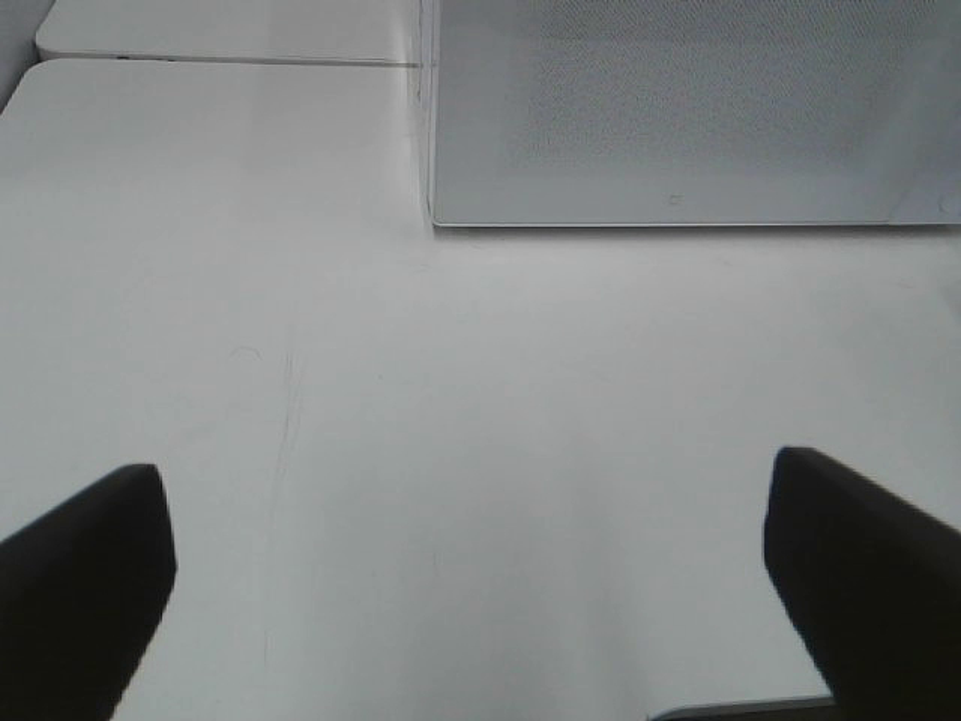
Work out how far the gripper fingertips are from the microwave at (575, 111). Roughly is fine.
39 centimetres
